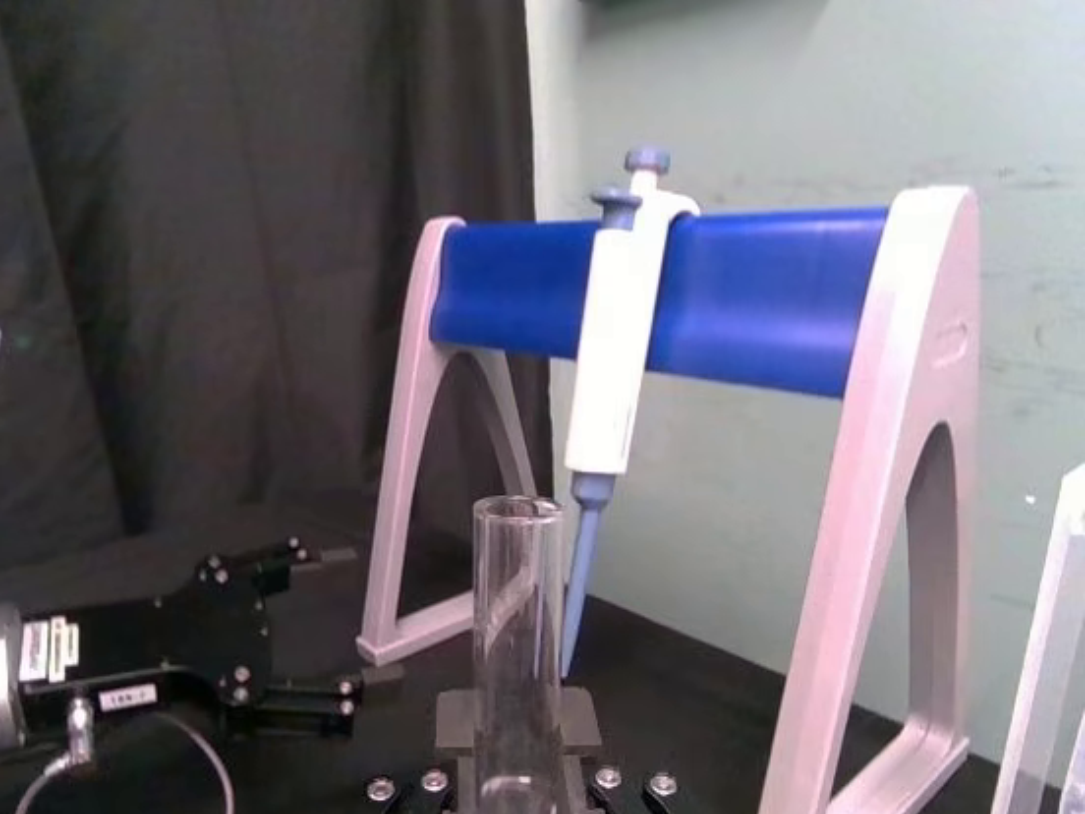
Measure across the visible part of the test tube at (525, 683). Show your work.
Real size: about 1.5 cm
Endpoints: (477, 685), (559, 683)
Size in the image = sqrt((559 - 477)^2 + (685 - 683)^2) = 82 px
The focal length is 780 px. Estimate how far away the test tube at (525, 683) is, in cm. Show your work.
Depth = focal length * real size / size in the image = 780 * 1.5 / 82 = 14.3 cm
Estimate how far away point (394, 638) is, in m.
0.516
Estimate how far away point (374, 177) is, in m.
0.787
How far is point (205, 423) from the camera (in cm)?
77.5
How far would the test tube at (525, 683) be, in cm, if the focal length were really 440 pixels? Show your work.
Depth = focal length * real size / size in the image = 440 * 1.5 / 82 = 8.0 cm
